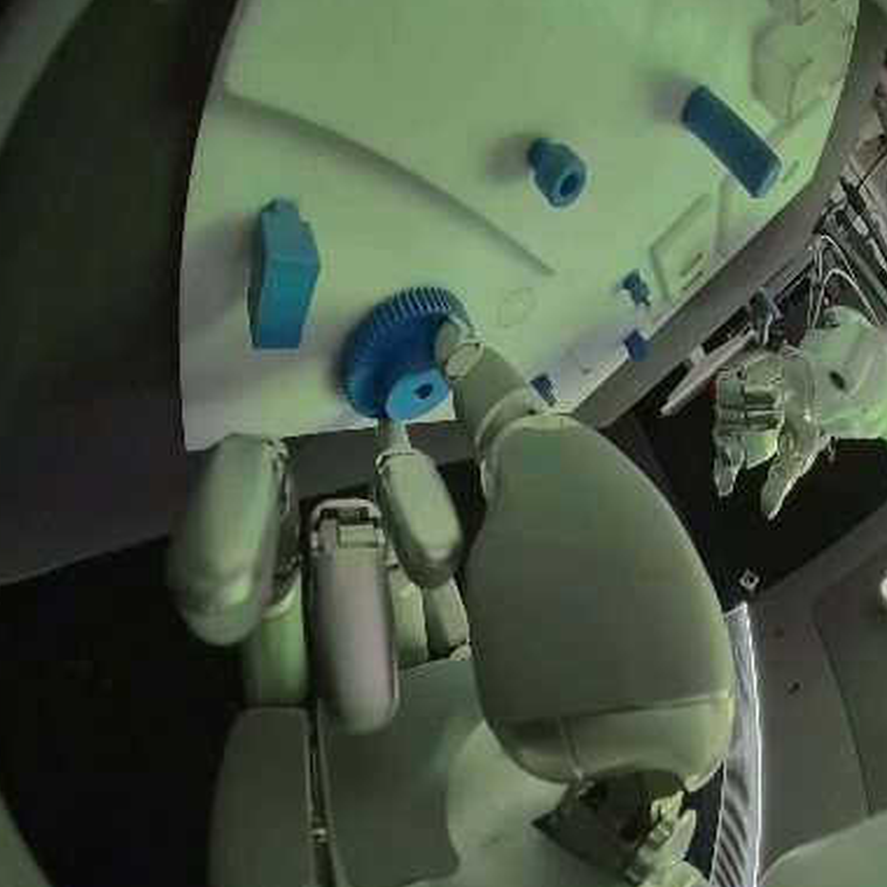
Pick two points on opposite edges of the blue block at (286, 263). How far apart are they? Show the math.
True span ≈ 2.9 cm
Opposite edges: (276, 349), (293, 205)
Span in pixels = √((293 - 276)² + (349 - 205)²) = 145 px
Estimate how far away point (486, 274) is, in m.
0.123
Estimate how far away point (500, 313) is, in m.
0.150
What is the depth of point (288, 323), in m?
0.061
